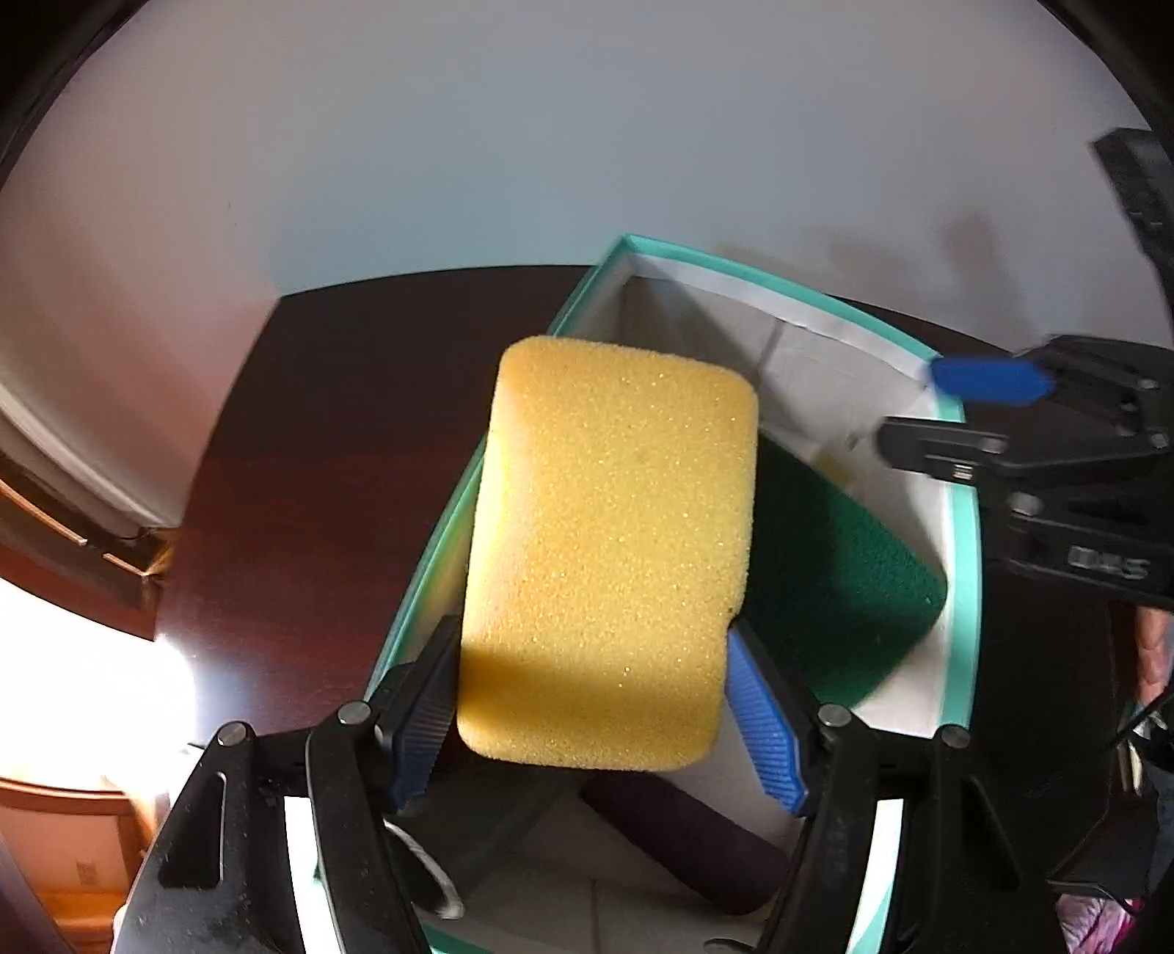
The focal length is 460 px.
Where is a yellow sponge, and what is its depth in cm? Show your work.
Position in the image: (610, 558)
Opposite edges: (471, 540), (746, 578)
Size in pixels = sqrt((746 - 471)^2 + (578 - 540)^2) = 278 px
True size: about 7.0 cm
Depth = focal length * true size / size in pixels = 460 * 7.0 / 278 = 11.6 cm
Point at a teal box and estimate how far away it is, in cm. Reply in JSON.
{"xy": [963, 588], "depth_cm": 12.5}
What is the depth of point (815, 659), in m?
0.146
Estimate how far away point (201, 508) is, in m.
0.237
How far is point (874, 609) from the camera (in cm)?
13.7
